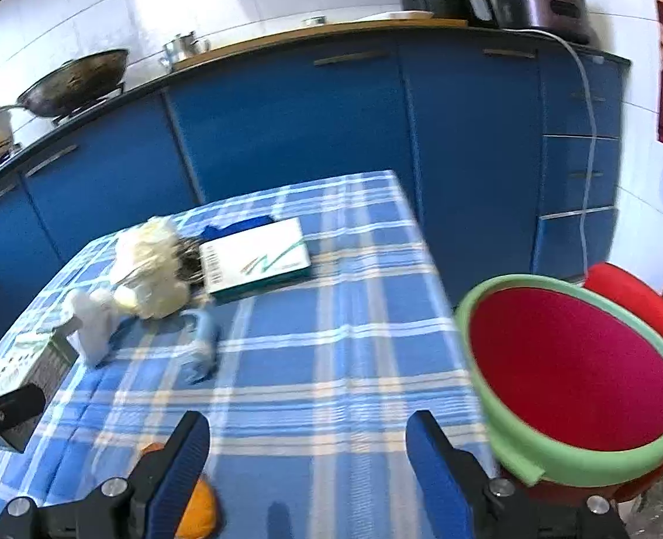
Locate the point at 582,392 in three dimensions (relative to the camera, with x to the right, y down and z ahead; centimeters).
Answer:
(31.3, 13.5, 34.3)

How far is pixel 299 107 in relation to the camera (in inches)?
26.09

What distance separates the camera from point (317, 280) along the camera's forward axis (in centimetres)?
30.5

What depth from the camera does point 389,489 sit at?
146mm

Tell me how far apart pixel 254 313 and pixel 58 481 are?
203mm

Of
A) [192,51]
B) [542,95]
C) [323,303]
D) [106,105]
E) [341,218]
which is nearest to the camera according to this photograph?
[323,303]

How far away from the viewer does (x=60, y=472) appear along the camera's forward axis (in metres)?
0.164

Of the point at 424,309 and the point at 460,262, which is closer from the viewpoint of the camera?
the point at 424,309

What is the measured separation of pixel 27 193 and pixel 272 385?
2.607 ft

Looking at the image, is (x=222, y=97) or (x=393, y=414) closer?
(x=393, y=414)

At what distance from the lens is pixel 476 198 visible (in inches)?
33.17

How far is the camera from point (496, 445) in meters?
0.205

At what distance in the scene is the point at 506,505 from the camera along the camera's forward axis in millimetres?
62

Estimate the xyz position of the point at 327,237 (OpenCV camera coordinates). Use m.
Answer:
(-0.004, -0.033, 0.368)

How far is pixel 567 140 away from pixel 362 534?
1054mm

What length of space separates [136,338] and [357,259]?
8.29 inches

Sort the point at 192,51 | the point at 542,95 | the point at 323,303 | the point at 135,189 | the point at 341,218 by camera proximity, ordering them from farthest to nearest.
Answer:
the point at 192,51 > the point at 542,95 > the point at 135,189 > the point at 341,218 > the point at 323,303

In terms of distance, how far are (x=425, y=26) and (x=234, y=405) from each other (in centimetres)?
76.0

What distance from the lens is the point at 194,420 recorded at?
9.9cm

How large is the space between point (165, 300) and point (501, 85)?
835mm

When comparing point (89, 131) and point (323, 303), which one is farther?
point (89, 131)

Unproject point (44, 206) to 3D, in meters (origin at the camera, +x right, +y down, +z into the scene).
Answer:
(-0.642, -0.175, 0.615)

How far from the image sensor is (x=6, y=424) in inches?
4.56
